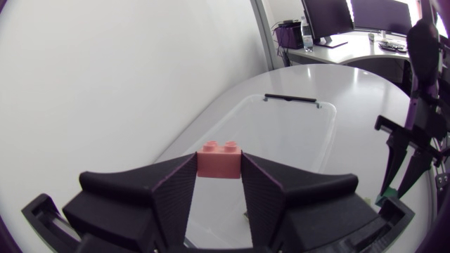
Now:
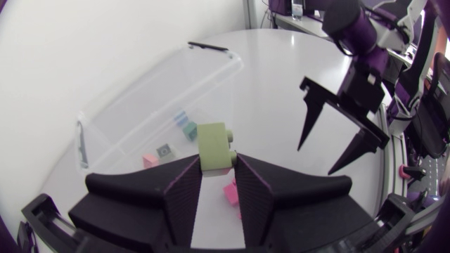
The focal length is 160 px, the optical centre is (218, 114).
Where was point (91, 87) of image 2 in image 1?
[127, 148]
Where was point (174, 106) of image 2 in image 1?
[319, 168]
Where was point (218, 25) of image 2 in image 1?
[240, 71]
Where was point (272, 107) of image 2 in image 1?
[336, 144]
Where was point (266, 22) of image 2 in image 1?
[277, 59]
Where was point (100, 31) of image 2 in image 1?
[131, 83]
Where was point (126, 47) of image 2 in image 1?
[161, 102]
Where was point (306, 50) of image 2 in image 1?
[335, 81]
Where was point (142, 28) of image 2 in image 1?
[175, 80]
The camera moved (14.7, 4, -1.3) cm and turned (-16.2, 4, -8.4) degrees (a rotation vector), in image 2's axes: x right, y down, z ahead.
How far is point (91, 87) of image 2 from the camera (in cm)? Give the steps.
In image 1: (127, 148)
Lens distortion: too large to triangulate
Depth ~ 46.4 cm
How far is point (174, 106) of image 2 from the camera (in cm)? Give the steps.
In image 1: (319, 168)
Lens distortion: too large to triangulate
Depth ~ 18.1 cm
